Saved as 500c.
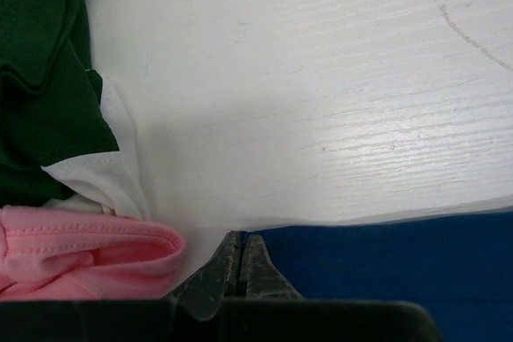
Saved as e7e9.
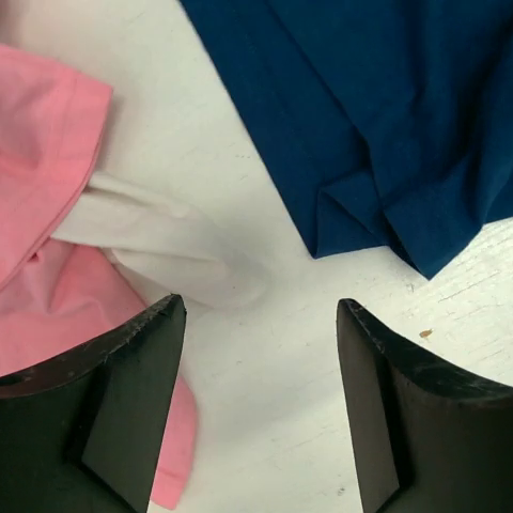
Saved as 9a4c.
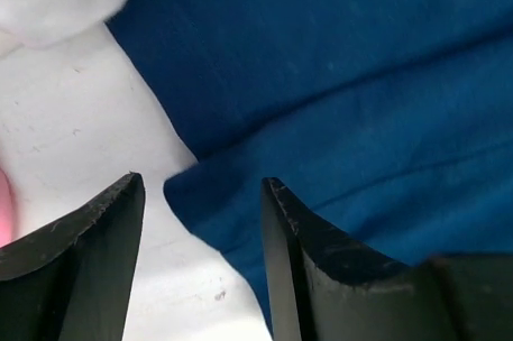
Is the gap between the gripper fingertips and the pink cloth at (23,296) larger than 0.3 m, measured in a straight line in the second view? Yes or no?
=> No
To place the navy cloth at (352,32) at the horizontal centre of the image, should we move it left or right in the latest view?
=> left
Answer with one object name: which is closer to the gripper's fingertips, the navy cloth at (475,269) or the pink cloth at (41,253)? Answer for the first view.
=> pink cloth
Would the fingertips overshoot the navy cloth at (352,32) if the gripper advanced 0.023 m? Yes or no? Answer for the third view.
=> No
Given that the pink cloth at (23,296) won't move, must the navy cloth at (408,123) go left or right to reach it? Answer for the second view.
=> left
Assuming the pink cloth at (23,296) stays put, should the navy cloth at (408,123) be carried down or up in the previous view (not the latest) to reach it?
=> down
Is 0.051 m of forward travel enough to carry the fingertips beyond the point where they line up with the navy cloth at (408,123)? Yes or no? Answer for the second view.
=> No
